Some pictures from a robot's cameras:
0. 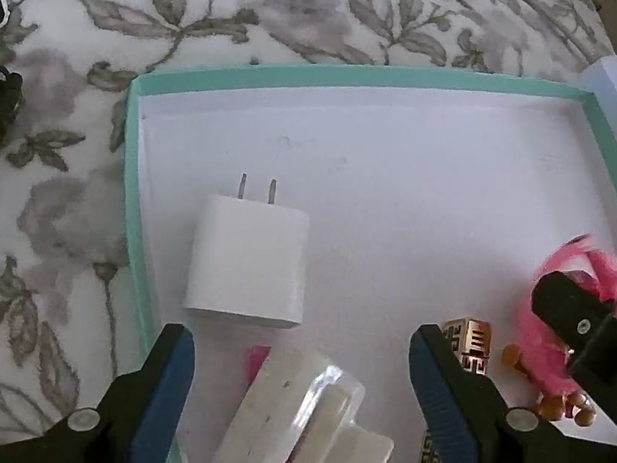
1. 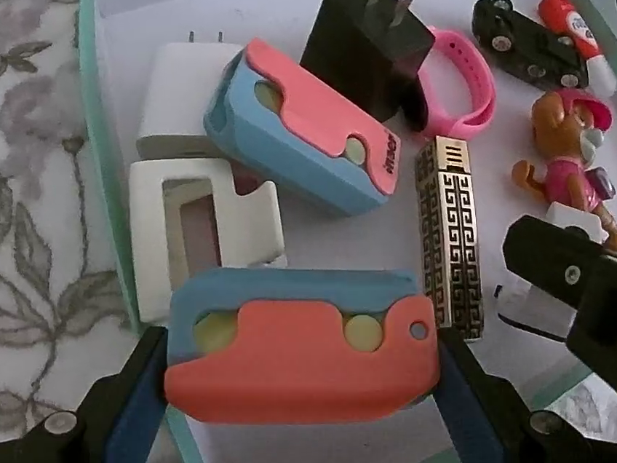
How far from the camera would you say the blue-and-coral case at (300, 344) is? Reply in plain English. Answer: I'd estimate 10.2 centimeters.
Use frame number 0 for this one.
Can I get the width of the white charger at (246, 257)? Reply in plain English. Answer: That'd be about 4.0 centimeters.
